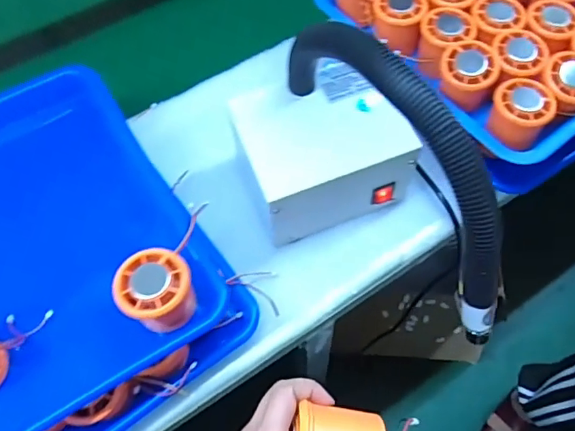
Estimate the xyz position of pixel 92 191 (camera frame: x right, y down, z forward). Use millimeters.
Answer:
(-188, -23, 510)

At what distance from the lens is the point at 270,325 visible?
0.524 m

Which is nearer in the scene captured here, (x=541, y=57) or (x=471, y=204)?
(x=471, y=204)

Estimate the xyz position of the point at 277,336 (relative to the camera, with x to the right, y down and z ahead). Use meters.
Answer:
(-0.009, 0.123, 0.520)

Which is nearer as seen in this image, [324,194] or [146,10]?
[324,194]

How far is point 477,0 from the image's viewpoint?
53.7 cm

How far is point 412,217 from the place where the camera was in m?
0.568

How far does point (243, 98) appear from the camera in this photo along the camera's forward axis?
1.654 feet

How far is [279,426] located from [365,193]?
10.83 inches

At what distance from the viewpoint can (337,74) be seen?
0.514 metres

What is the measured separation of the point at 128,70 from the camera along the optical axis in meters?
0.742

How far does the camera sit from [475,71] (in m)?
0.492

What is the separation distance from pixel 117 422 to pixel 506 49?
0.506 meters

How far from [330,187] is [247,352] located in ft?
0.597

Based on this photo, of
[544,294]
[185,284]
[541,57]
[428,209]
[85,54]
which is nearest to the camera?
[185,284]

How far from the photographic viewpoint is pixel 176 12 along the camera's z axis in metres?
0.731

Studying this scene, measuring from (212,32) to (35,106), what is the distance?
0.310m

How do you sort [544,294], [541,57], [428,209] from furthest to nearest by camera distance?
[544,294], [428,209], [541,57]

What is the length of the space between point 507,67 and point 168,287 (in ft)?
1.254

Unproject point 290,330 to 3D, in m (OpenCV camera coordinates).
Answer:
(0.003, 0.118, 0.522)

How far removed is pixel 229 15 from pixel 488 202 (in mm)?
543

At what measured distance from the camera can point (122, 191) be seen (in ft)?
1.681

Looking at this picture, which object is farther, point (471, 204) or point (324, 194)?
point (324, 194)
